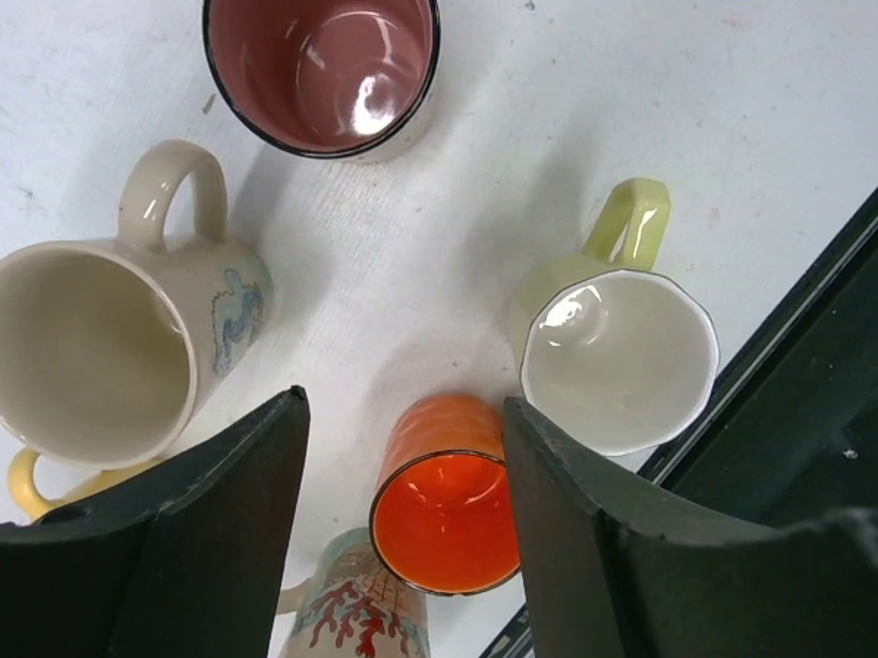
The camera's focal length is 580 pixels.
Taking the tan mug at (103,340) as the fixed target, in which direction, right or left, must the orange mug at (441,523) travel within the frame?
Left

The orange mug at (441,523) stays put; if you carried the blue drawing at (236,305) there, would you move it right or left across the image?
Right

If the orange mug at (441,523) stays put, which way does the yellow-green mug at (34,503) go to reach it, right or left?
Right

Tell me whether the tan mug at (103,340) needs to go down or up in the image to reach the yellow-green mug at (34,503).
Down

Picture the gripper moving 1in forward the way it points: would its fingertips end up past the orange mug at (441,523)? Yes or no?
No

